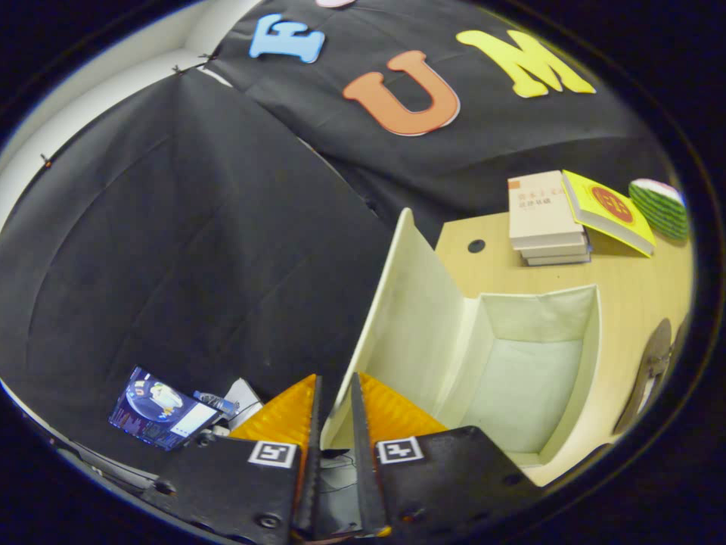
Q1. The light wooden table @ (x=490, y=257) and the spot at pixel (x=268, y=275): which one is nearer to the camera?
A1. light wooden table @ (x=490, y=257)

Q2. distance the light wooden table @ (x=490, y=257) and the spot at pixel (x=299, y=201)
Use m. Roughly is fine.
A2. 0.69

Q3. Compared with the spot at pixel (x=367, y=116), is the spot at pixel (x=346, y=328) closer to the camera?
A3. no

